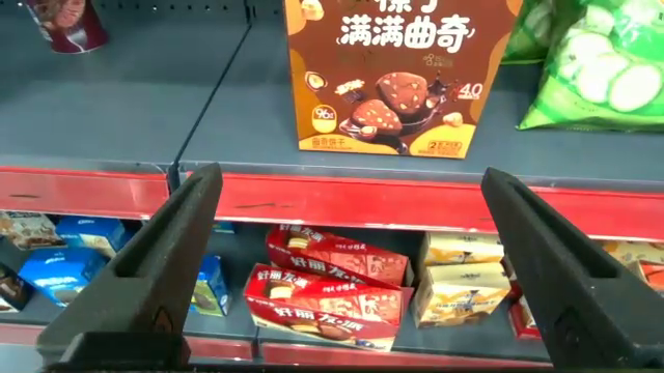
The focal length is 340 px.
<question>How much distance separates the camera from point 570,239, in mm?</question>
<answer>About 87 millimetres from the camera.</answer>
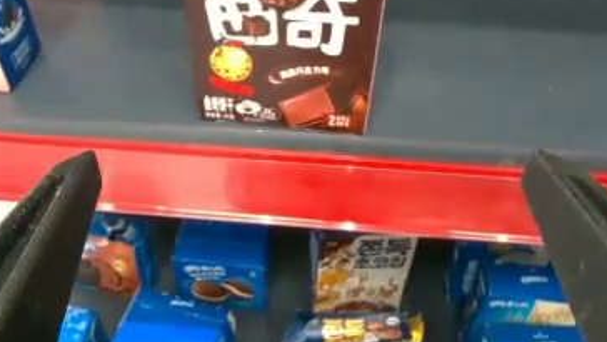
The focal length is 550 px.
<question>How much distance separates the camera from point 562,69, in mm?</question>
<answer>About 341 millimetres from the camera.</answer>
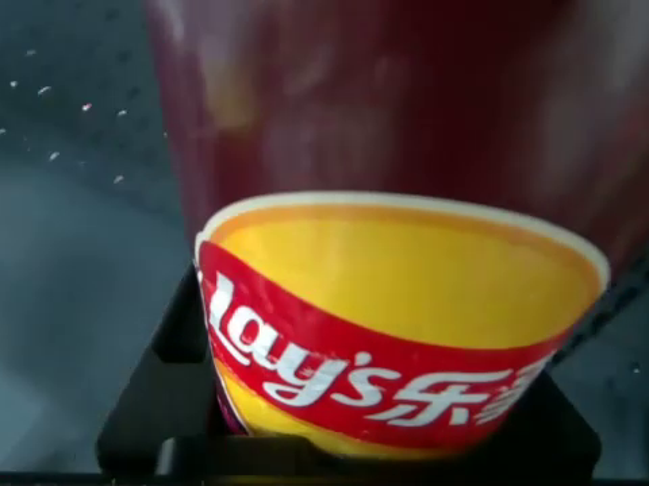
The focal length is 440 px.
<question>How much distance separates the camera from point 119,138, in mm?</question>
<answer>About 324 millimetres from the camera.</answer>
